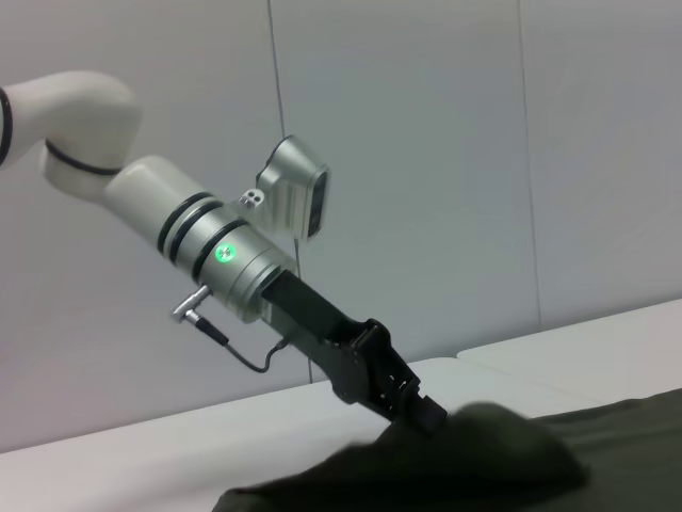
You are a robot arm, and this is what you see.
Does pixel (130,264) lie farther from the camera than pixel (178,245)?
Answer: Yes.
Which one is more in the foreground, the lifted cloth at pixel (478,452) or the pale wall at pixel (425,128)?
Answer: lifted cloth
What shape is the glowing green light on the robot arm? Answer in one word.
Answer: Round
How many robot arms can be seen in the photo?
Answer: There is one robot arm in view.
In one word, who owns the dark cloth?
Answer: Unknown
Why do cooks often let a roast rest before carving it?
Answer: Resting lets the juices settle back through the meat, so less runs out when it is cut.
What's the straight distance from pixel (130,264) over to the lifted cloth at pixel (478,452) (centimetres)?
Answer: 45.9
